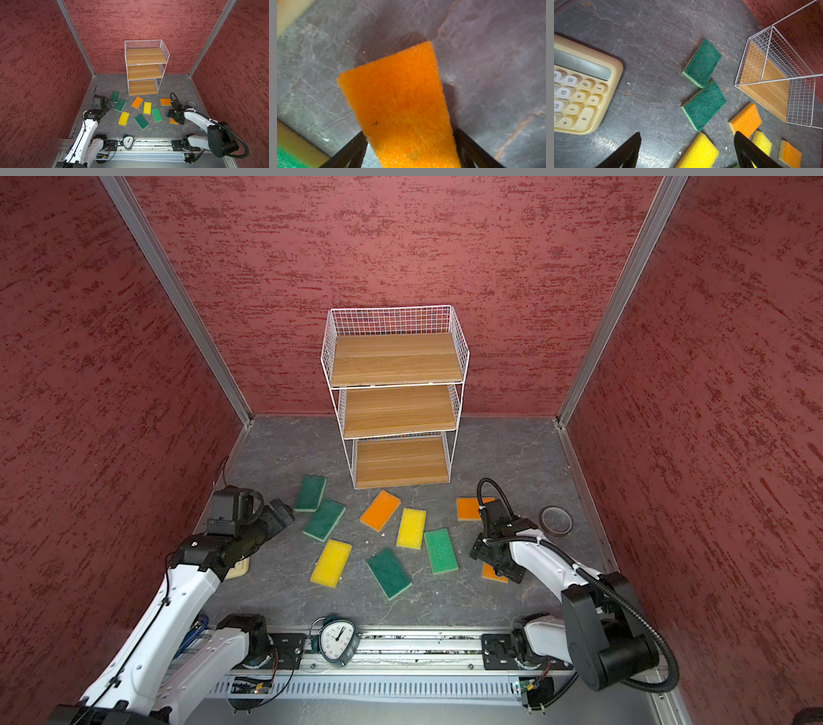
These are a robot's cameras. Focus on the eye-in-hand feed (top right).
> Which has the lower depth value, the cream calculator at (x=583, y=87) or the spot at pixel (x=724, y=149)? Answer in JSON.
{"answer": "cream calculator at (x=583, y=87)"}
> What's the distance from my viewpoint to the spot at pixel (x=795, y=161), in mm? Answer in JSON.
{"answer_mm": 375}
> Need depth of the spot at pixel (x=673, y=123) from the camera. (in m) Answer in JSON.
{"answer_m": 0.229}
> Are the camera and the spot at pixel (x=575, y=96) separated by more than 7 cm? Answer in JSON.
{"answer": true}
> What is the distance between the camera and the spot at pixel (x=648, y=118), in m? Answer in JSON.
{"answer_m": 0.208}
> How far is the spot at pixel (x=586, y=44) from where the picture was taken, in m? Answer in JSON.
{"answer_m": 0.180}
